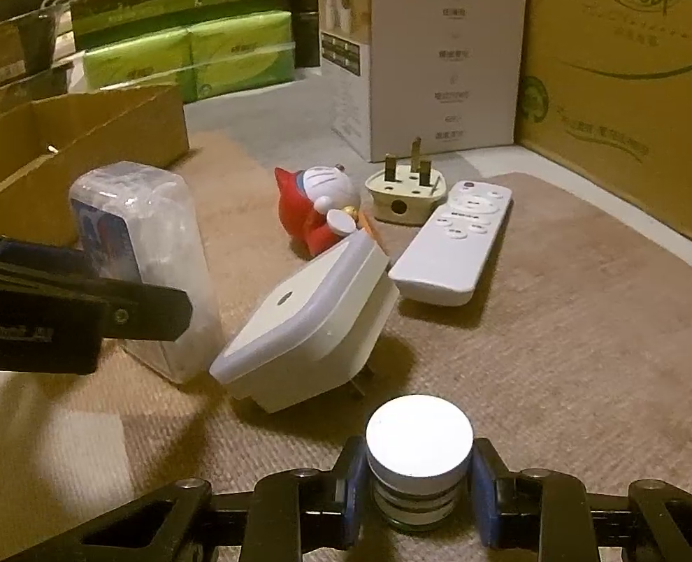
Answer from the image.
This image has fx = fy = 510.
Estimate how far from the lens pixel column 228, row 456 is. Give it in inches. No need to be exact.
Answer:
Estimated at 7 inches.
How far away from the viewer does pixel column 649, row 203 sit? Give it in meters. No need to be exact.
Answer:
About 0.31 meters.
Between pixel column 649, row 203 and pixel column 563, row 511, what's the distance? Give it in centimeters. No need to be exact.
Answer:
Looks like 30 centimeters.
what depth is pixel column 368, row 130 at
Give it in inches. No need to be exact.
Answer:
Its depth is about 15 inches.
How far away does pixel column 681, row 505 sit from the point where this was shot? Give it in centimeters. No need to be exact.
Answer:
Somewhere near 7 centimeters.
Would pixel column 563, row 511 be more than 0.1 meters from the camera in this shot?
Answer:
No.
